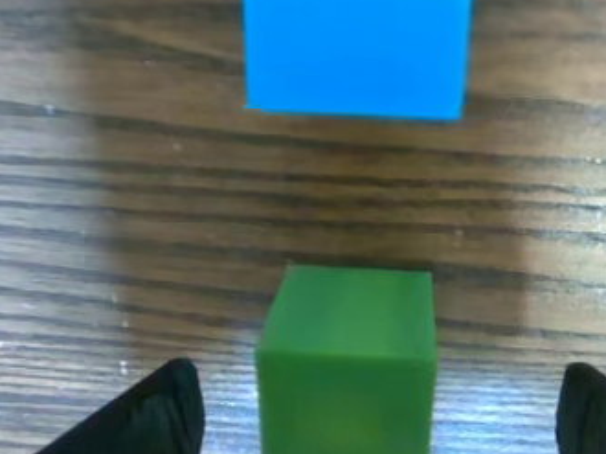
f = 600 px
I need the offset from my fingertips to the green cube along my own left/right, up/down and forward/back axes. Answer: 0.4 centimetres to the left; 1.6 centimetres up; 0.9 centimetres back
